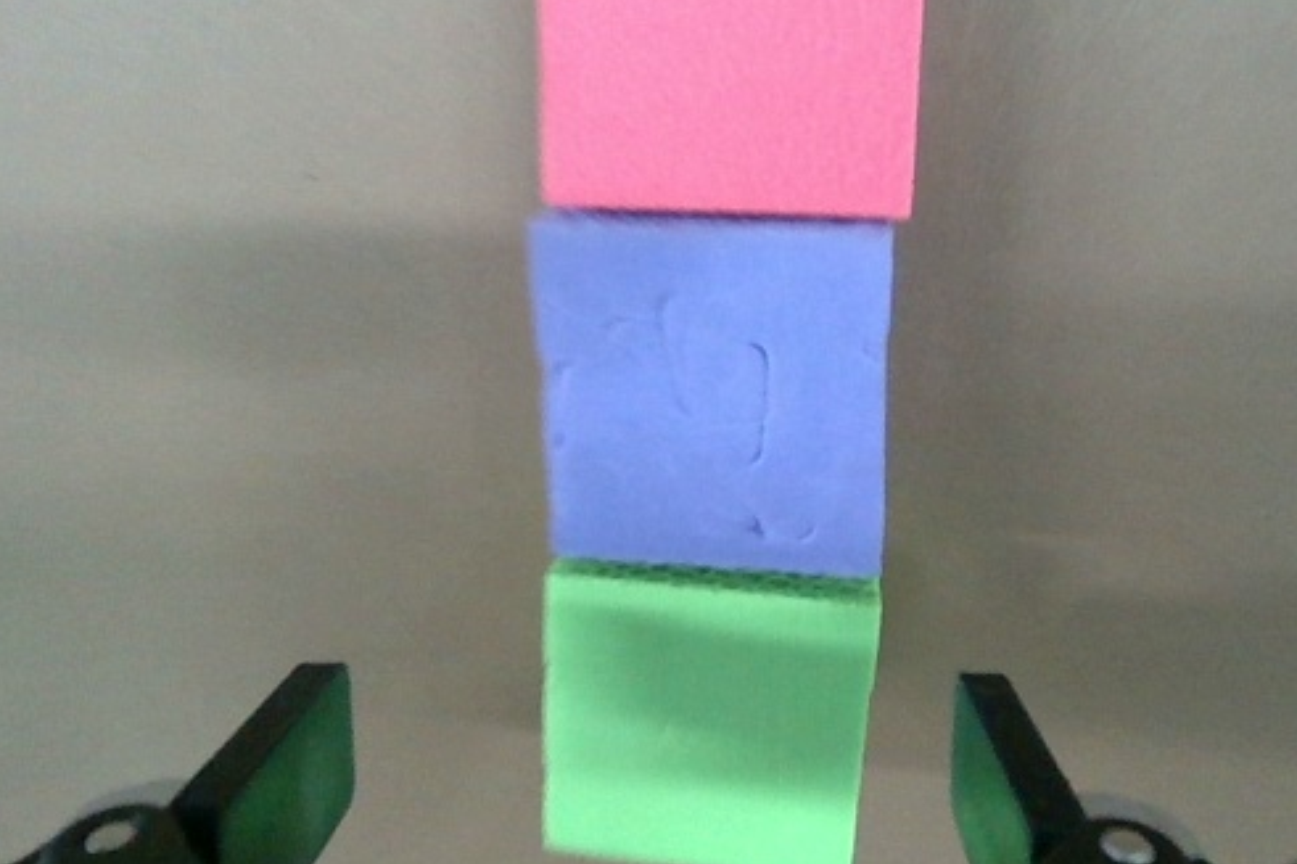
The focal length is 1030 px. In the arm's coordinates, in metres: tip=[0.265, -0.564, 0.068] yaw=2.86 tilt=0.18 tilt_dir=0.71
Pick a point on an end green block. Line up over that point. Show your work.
End green block: at (709, 725)
Going straight down, the gripper lands at: (667, 675)
Offset right in the image ~ 0.007 m
Offset up in the image ~ -0.010 m
Image right, in the arm's axes = (cos(yaw), sin(yaw)) = (cos(2.86), sin(2.86)) = (-0.961, 0.278)
Image up, in the arm's axes = (-sin(yaw), cos(yaw)) = (-0.278, -0.961)
Move = offset right * image right + offset up * image up = 0.007 * (-0.961, 0.278) + (-0.010) * (-0.278, -0.961) = (-0.004, 0.012) m
Target = tip + move = (0.265, -0.564) + (-0.004, 0.012) = (0.261, -0.552) m
Distance to move = sqrt((-0.004)**2 + 0.012**2) = 0.013 m
Lined up already (within 0.02 m)? 0.013 < 0.02, so yes
